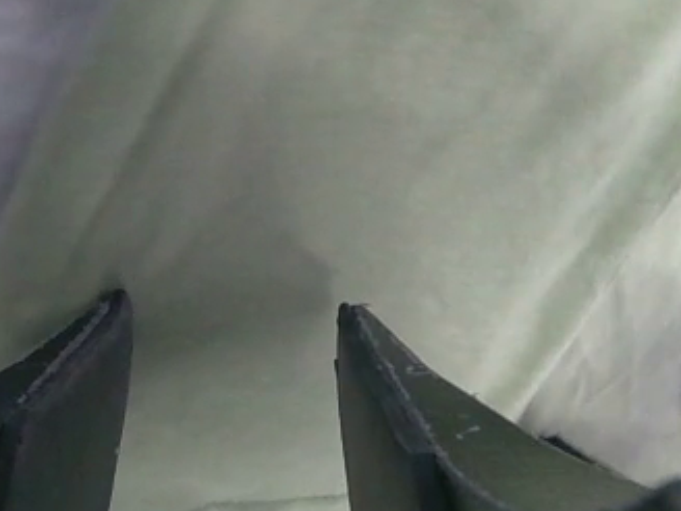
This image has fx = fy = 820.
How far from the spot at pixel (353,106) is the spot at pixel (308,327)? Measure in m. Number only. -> 0.054
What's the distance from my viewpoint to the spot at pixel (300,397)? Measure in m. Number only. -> 0.194
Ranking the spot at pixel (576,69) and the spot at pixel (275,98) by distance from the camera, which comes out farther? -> spot at pixel (576,69)
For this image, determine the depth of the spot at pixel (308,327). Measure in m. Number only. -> 0.181
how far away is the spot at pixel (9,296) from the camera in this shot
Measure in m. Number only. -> 0.138
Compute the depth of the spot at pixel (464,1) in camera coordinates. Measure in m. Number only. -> 0.148
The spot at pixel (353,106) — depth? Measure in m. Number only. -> 0.151
